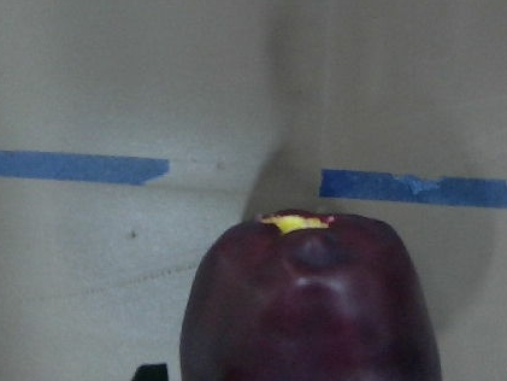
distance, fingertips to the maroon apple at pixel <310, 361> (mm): 28
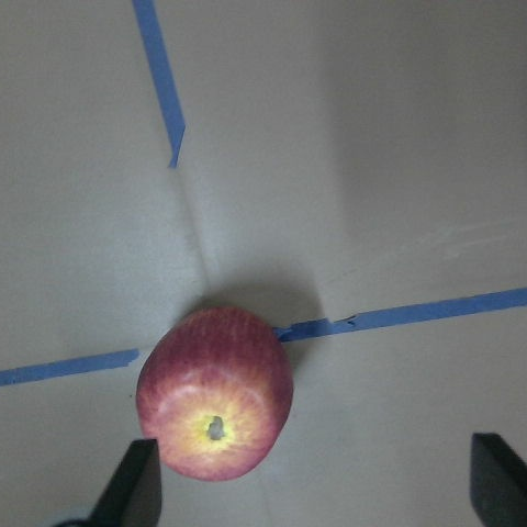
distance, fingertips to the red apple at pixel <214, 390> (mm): 77
